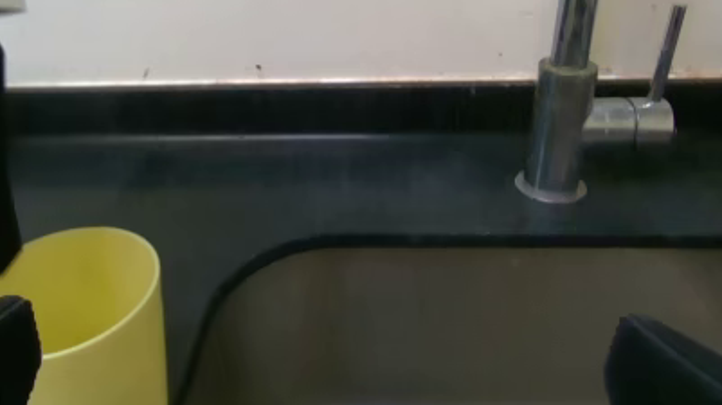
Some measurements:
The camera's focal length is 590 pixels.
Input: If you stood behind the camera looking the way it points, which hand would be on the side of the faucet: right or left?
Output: Right
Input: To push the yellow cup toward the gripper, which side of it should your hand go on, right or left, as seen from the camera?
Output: Left
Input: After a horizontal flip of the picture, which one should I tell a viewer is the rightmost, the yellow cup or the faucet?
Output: The yellow cup
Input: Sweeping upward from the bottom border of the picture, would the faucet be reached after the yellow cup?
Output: Yes
